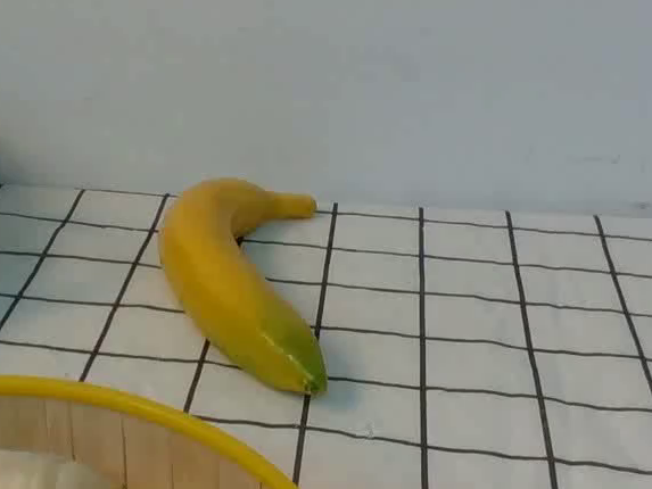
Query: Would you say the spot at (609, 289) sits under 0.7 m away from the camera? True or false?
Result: True.
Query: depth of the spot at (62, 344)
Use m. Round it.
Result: Approximately 0.46 m.
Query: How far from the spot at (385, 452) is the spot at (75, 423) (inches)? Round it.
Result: roughly 5 in
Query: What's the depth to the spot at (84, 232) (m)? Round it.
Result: Maybe 0.56 m.
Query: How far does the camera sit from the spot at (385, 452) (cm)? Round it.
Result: About 41 cm from the camera.
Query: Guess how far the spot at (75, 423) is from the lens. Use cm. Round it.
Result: Approximately 34 cm.
